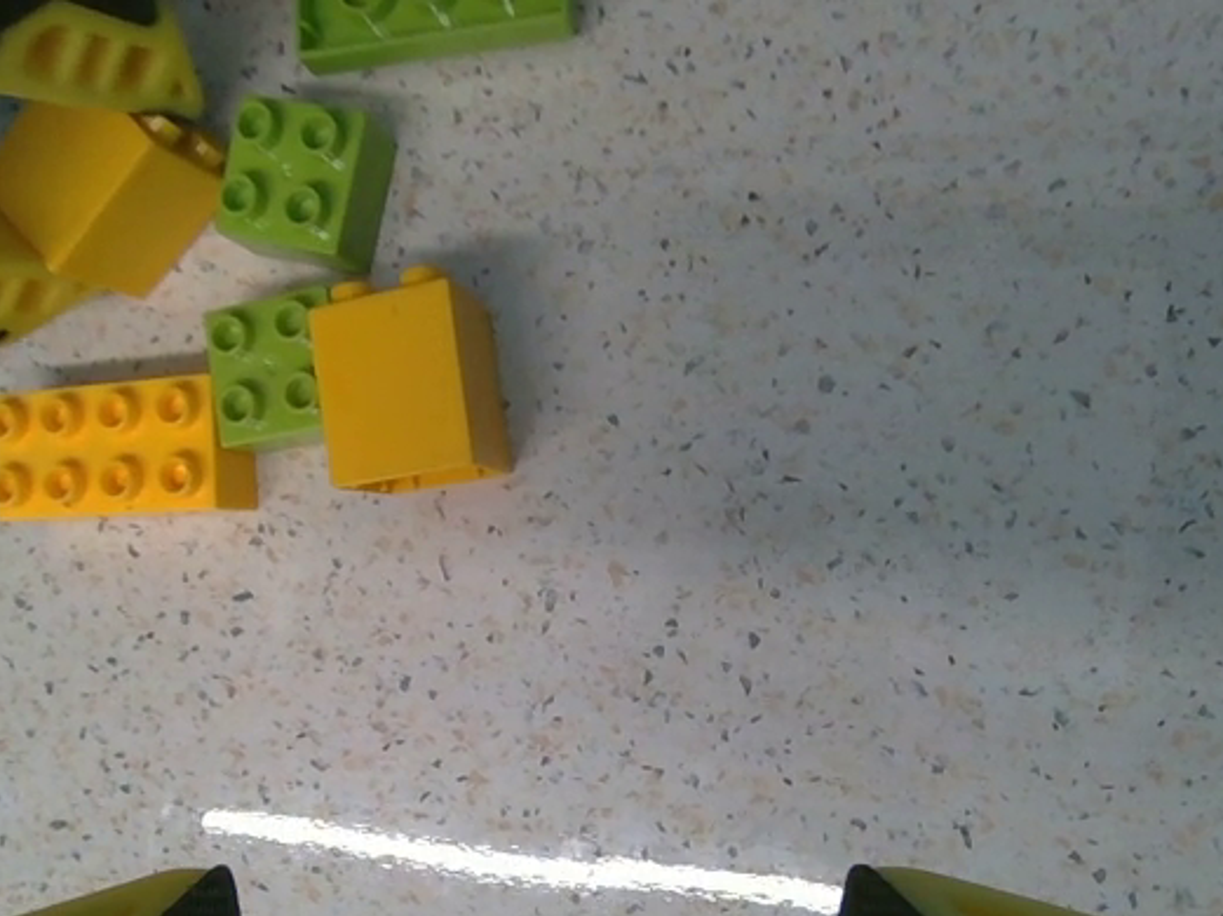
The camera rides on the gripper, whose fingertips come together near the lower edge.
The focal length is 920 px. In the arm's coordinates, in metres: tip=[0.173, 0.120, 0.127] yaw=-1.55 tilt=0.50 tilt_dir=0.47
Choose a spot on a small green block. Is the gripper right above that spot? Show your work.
Small green block: pixel (303, 193)
Spot straight below the gripper: (658, 716)
Offset right in the image ≈ -0.074 m
Offset up in the image ≈ 0.118 m
Image right, in the arm's axes = (cos(yaw), sin(yaw)) = (cos(-1.55), sin(-1.55)) = (0.021, -1.000)
Image up, in the arm's axes = (-sin(yaw), cos(yaw)) = (1.000, 0.021)
Move = offset right × image right + offset up × image up = -0.074 × (0.021, -1.000) + 0.118 × (1.000, 0.021) = (0.116, 0.076) m
Goal = tip + move = (0.173, 0.120) + (0.116, 0.076) = (0.289, 0.196) m
Distance to move = √(0.116² + 0.076²) = 0.139 m
Lined up (within 0.02 m)? 0.139 ≥ 0.02, so no
